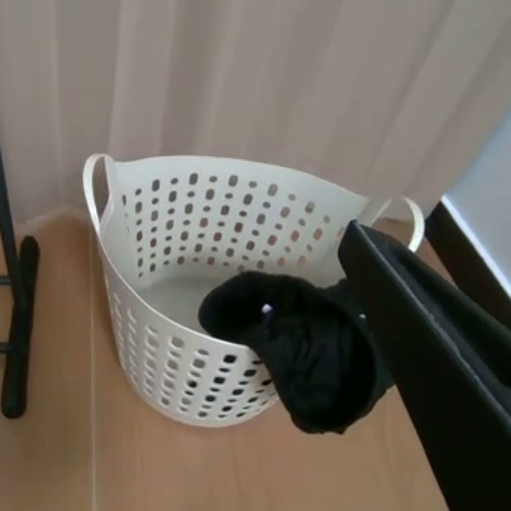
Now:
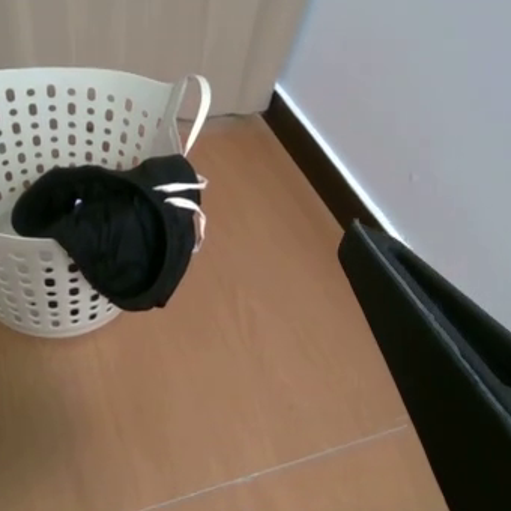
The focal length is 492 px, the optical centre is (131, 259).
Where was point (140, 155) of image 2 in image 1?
[309, 256]
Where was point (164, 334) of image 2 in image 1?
[303, 445]
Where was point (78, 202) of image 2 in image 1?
[267, 308]
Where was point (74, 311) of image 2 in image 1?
[226, 408]
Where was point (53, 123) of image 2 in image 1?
[225, 210]
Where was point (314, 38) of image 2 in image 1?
[503, 159]
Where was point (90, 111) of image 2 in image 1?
[266, 205]
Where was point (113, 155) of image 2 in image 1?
[278, 250]
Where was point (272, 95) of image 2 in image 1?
[437, 205]
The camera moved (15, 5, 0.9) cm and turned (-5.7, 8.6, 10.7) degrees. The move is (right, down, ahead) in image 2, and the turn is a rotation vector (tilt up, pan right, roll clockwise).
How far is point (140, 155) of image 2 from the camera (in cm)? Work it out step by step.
In image 1: (309, 256)
Lens distortion: small
Without the rotation = (309, 256) rotated by (5.7, -8.6, -10.7) degrees = (223, 183)
Shift in x = 223 - 140 = 83 px
Pixels from centre = 223 - 131 = 92 px
Depth = (focal length * move right - pixels from centre * move ahead) / shift = (492 * 15 - 92 * 0.9) / 83 = (7380 - 82.8) / 83 = 7297.2 / 83 = 87.9 cm
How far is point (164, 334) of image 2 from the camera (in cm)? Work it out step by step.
In image 1: (303, 445)
Lens distortion: small
Without the rotation = (303, 445) rotated by (5.7, -8.6, -10.7) degrees = (245, 359)
Shift in x = 245 - 164 = 81 px
Pixels from centre = 245 - 131 = 114 px
Depth = (focal length * move right - pixels from centre * move ahead) / shift = (492 * 15 - 114 * 0.9) / 81 = (7380 - 102.6) / 81 = 7277.4 / 81 = 89.8 cm
